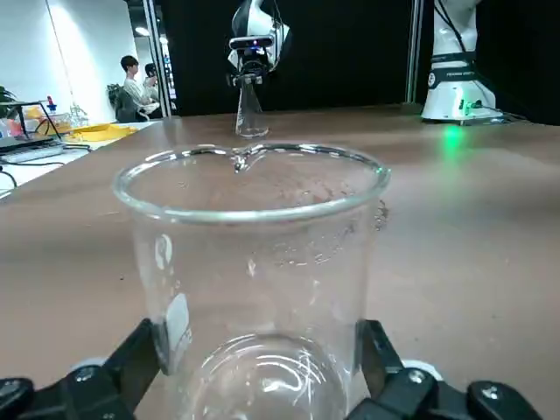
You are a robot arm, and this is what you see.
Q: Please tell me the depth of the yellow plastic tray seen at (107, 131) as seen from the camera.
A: Depth: 1097 mm.
